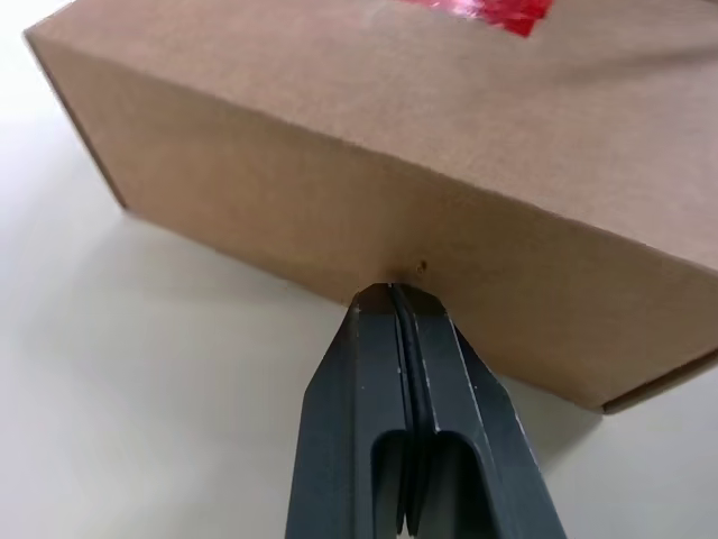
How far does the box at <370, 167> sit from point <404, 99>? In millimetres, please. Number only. 15
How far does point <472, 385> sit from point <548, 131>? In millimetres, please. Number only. 49
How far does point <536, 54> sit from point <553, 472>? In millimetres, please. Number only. 100
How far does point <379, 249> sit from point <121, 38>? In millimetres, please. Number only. 66
